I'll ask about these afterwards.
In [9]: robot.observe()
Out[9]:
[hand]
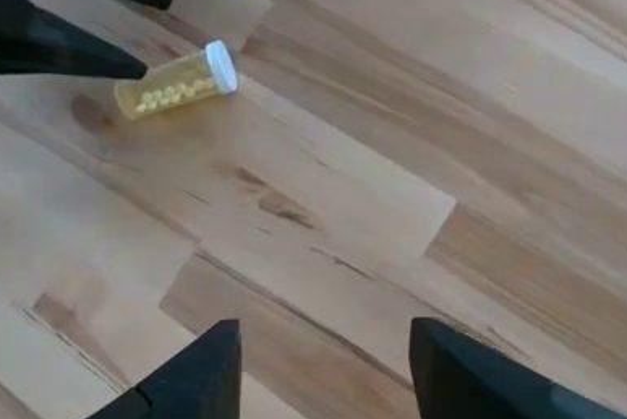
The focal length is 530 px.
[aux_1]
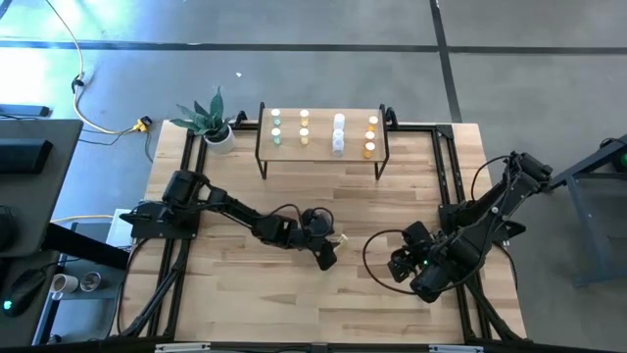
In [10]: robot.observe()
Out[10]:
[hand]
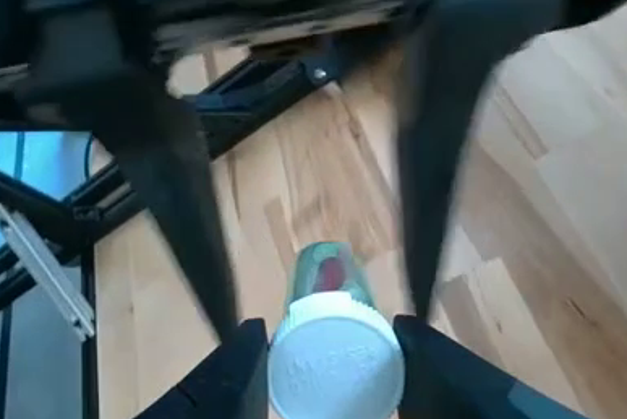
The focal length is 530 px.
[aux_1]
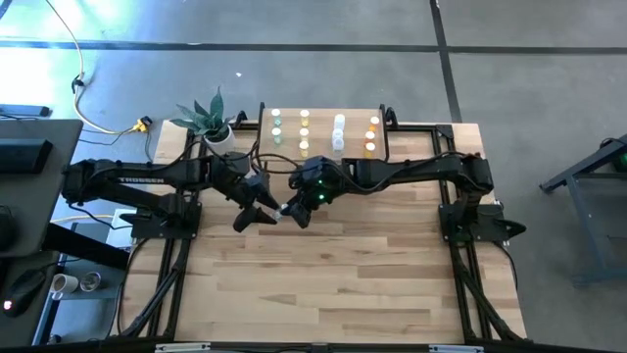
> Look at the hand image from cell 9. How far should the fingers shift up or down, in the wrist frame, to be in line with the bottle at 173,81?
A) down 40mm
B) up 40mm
B) up 40mm
